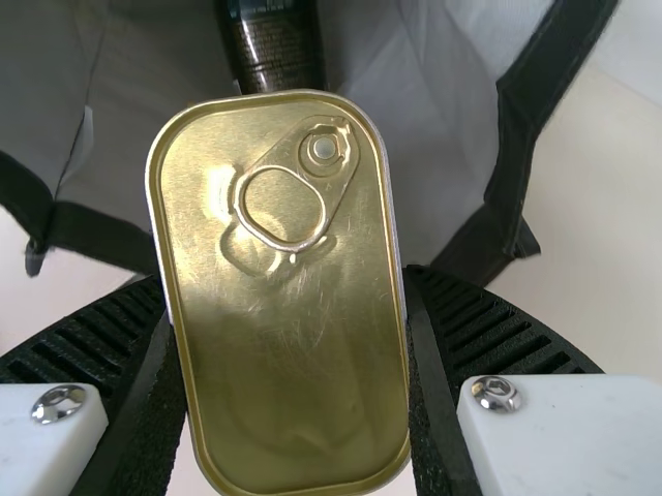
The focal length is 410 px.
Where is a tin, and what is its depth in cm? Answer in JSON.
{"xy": [295, 362], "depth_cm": 9.2}
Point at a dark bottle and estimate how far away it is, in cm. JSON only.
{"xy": [277, 47], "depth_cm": 25.6}
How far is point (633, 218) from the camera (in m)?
0.287
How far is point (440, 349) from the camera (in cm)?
8.2
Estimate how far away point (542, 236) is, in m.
0.288
